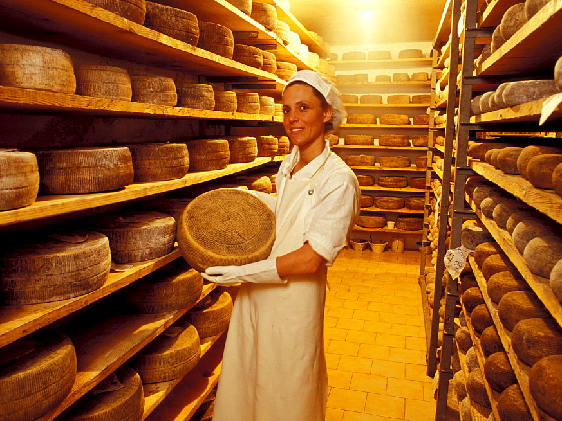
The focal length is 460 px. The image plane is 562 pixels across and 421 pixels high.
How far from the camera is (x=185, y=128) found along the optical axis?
3351 millimetres

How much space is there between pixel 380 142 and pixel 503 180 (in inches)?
199

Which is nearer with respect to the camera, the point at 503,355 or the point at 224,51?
the point at 503,355

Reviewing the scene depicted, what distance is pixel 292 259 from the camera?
179 cm

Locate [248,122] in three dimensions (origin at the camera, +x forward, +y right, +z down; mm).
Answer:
(4237, -293, -804)

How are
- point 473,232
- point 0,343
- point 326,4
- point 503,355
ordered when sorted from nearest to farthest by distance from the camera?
point 0,343 → point 503,355 → point 473,232 → point 326,4

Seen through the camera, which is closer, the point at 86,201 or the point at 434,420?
the point at 86,201

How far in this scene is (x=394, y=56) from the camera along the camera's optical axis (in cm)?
699

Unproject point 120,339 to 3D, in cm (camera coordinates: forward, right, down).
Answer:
(195, -67, 54)

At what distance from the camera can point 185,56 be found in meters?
2.44

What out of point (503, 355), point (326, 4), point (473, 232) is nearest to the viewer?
point (503, 355)

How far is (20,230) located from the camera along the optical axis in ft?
6.26

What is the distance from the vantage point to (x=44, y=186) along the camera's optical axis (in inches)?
62.3

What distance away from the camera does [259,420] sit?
201 centimetres

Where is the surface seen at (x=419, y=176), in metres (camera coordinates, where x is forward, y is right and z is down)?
(6.89, 2.06, -0.51)

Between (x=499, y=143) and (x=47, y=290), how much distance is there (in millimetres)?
2206

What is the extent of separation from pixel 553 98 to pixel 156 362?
190 cm

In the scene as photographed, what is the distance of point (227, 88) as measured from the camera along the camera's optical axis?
3.57 metres

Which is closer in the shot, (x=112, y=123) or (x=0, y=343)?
(x=0, y=343)

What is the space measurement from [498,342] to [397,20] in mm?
4855

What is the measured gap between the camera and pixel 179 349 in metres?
2.24

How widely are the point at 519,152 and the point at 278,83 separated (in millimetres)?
2296

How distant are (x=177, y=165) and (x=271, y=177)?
1745 mm
